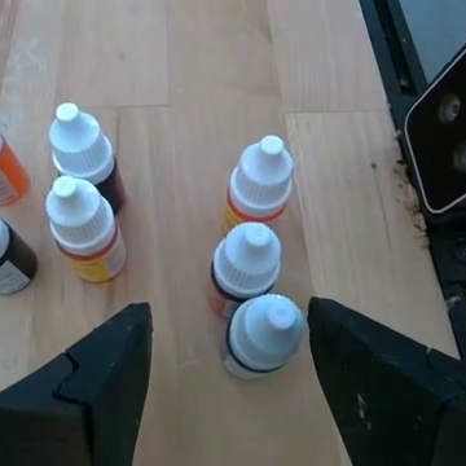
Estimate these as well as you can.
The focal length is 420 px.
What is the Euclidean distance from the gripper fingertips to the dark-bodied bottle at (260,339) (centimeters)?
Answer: 1.3
